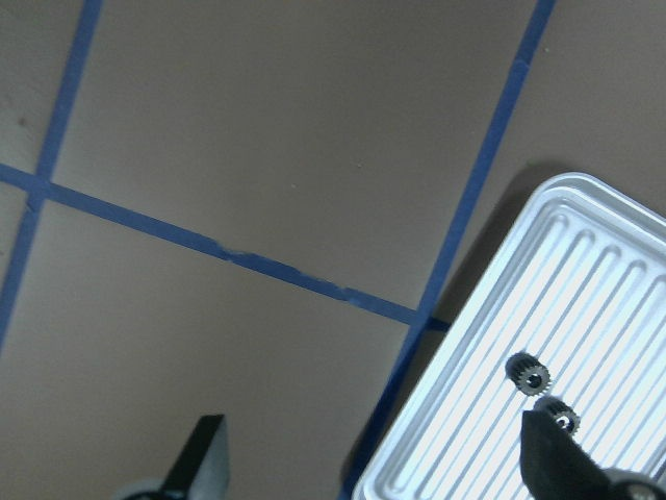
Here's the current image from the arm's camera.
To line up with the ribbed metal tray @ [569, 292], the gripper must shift right.
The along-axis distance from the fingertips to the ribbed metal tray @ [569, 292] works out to 143 mm.
